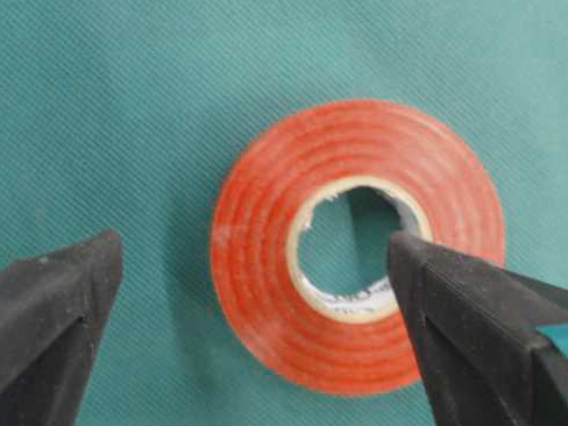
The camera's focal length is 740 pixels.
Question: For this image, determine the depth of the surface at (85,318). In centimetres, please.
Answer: 14.0 cm or so.

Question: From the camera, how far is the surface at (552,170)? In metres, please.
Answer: Looks like 0.211 m.

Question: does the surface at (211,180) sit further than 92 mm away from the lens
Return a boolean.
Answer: true

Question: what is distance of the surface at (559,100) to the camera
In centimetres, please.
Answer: The depth is 21.0 cm.

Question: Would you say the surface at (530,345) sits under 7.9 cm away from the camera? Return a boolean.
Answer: false

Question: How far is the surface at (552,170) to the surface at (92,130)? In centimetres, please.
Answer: Around 12.7 cm.

